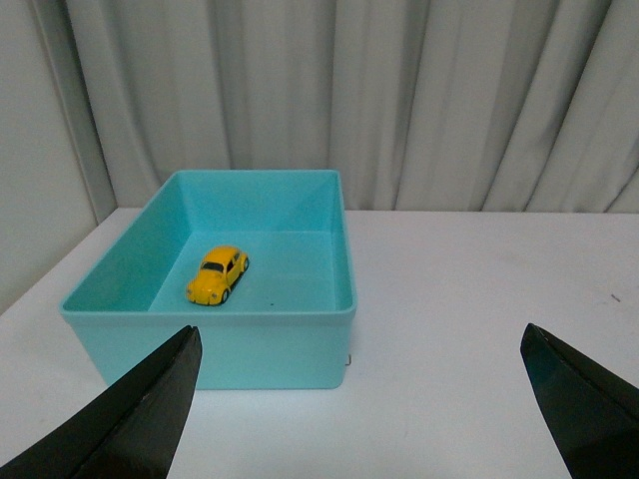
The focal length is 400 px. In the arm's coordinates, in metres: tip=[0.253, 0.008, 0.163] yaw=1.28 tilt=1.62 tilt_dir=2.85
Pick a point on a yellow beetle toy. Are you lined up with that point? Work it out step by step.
Yellow beetle toy: at (218, 274)
Going straight down, the gripper lands: below the picture
Gap right in the picture ≈ -0.122 m
Gap up in the picture ≈ 0.314 m
Picture right, in the arm's axes = (cos(yaw), sin(yaw)) = (cos(1.28), sin(1.28)) = (0.287, 0.958)
Picture up, in the arm's axes = (-sin(yaw), cos(yaw)) = (-0.958, 0.287)
Move = gap right × picture right + gap up × picture up = -0.122 × (0.287, 0.958) + 0.314 × (-0.958, 0.287) = (-0.336, -0.027) m
Target = tip + move = (0.253, 0.008) + (-0.336, -0.027) = (-0.083, -0.019) m
Distance to move = √((-0.336)² + (-0.027)²) = 0.337 m
Lined up (within 0.02 m)? 0.337 ≥ 0.02, so no
